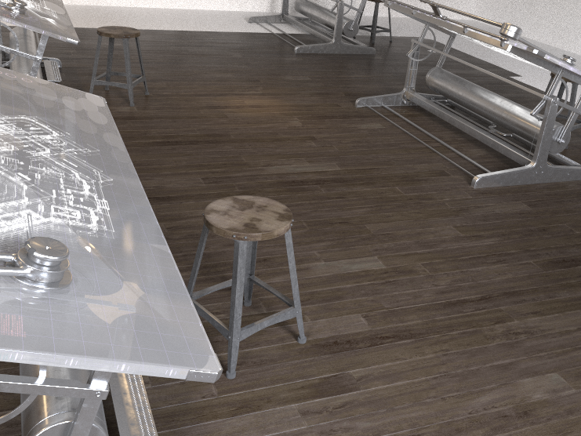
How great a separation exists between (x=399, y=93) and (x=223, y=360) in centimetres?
378

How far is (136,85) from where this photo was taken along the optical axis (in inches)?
226

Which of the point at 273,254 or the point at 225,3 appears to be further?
the point at 225,3

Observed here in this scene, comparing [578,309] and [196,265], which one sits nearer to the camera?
[196,265]

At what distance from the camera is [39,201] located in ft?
6.31

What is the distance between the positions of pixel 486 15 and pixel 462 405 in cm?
955

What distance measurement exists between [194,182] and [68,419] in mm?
2382

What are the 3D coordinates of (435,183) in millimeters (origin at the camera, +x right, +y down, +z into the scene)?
(906, -212, 4287)

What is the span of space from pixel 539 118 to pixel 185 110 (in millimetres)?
2546

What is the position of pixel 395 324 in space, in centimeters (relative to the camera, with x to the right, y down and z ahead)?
(43, 43, 284)

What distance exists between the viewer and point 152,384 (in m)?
2.41

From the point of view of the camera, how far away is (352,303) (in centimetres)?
295

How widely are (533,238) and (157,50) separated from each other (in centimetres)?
457

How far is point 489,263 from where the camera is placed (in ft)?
11.1

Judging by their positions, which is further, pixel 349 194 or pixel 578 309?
pixel 349 194

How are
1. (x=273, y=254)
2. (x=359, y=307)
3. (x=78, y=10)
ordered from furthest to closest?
(x=78, y=10), (x=273, y=254), (x=359, y=307)

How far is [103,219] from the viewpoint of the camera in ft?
6.47

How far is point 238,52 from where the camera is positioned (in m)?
7.24

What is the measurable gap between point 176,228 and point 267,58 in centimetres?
403

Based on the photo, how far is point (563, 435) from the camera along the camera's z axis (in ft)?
7.58

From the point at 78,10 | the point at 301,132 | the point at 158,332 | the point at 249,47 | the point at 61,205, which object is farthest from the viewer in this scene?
the point at 78,10

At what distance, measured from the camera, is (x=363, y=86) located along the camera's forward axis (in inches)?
251

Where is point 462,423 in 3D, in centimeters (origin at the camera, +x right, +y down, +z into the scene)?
(57, 68, 233)
